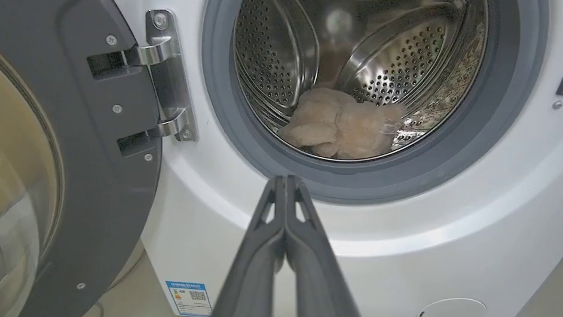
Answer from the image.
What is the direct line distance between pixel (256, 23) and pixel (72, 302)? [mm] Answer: 576
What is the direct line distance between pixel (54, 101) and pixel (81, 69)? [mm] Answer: 33
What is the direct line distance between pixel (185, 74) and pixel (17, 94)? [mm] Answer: 144
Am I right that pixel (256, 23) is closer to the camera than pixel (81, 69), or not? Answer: No
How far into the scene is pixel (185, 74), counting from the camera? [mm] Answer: 316
